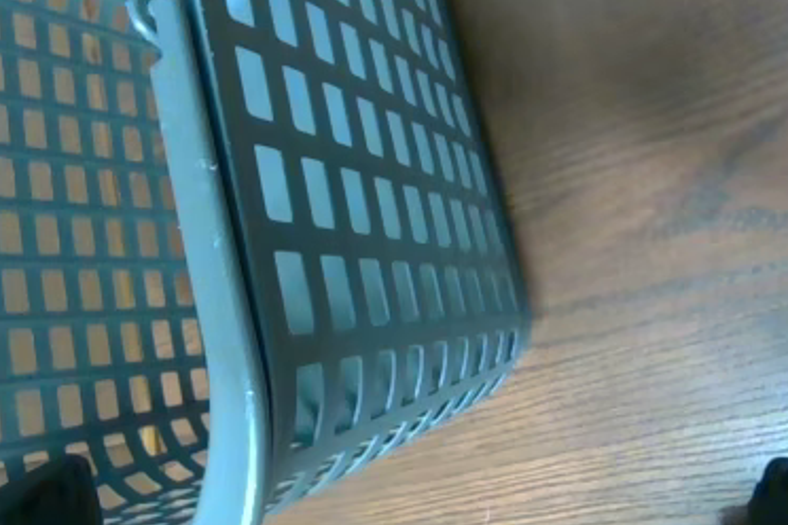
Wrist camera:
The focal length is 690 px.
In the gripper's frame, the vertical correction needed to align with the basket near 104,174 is 6 centimetres down.
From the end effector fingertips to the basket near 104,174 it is 37 centimetres.
